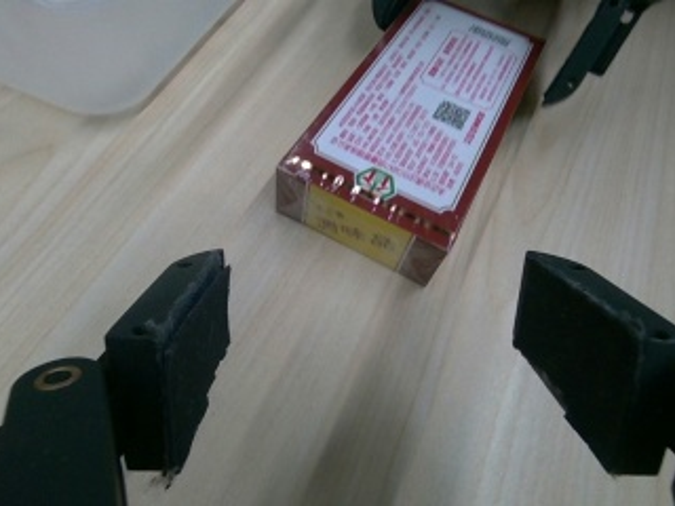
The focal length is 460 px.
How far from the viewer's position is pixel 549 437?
0.134m

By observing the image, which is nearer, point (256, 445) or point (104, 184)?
point (256, 445)

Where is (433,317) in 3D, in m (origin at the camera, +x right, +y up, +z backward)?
(0.031, -0.021, -0.149)

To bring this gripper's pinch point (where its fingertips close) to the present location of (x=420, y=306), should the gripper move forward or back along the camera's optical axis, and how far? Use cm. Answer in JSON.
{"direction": "forward", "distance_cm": 3.7}

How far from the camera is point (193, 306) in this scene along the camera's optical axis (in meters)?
0.078

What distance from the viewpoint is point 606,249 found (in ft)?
0.562

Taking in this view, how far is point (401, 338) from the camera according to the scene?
145 mm

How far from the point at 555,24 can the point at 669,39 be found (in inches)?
2.54

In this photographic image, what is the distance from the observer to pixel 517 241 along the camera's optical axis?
168mm

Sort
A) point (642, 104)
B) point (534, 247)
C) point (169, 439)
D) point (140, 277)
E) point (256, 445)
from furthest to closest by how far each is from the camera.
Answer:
point (642, 104), point (534, 247), point (140, 277), point (256, 445), point (169, 439)

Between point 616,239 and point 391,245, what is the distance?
9.4 centimetres

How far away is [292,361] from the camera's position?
0.137 m

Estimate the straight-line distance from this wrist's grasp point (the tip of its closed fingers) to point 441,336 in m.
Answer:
0.045

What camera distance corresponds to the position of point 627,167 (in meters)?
0.194

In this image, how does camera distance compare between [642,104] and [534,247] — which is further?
[642,104]

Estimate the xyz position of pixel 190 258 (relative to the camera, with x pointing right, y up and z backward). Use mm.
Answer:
(-30, -1, -93)

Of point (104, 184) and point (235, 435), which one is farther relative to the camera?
point (104, 184)

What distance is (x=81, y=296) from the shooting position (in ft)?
0.457

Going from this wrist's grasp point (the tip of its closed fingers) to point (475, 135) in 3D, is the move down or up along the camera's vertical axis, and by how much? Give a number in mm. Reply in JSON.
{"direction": "up", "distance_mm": 48}

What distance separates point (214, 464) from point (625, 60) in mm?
262

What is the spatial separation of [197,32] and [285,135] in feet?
0.215

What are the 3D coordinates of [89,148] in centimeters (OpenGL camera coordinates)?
(-9.1, 3.8, -16.7)

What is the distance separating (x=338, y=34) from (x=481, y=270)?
0.132m

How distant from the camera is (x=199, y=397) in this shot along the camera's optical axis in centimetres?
8.2

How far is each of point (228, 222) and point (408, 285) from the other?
6.5 centimetres

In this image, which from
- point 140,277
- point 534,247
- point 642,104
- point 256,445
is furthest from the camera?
point 642,104

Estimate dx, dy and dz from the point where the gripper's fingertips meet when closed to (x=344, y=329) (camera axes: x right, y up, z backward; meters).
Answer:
(-0.006, -0.017, -0.030)
